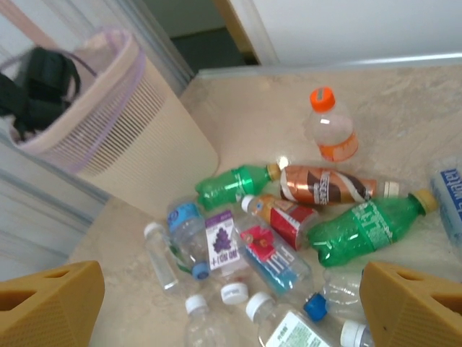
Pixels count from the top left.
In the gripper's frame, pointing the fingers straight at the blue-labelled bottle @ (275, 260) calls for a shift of 6 centimetres right and 20 centimetres down.
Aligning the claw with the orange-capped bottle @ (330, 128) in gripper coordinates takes 13 centimetres right and 5 centimetres down.
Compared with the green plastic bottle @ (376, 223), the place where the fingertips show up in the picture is lower.
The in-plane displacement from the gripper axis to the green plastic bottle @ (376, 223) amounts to 18 centimetres right and 14 centimetres down.
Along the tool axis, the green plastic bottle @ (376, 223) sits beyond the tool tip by 21 centimetres.
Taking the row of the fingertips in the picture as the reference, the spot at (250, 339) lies below it.
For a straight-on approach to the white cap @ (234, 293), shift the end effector 0 centimetres right and 26 centimetres down.
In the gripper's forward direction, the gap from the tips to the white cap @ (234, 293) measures 22 centimetres.
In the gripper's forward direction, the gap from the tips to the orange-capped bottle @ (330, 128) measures 31 centimetres.
